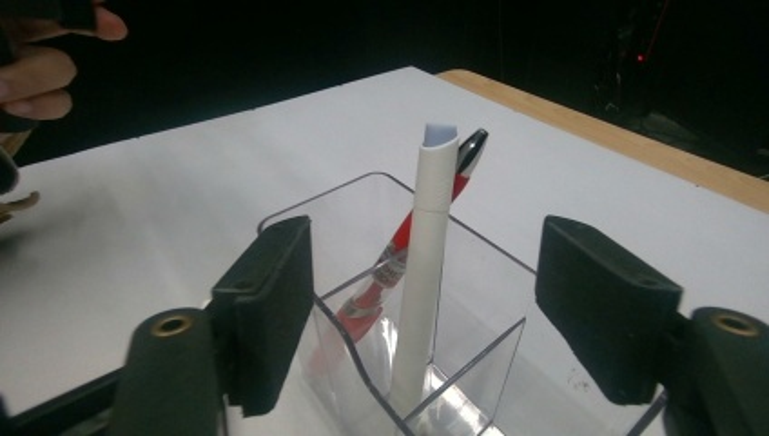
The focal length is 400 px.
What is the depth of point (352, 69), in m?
1.177
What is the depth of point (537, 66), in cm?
150.7
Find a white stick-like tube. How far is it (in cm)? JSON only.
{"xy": [436, 168], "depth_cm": 12.7}
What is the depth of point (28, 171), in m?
0.377
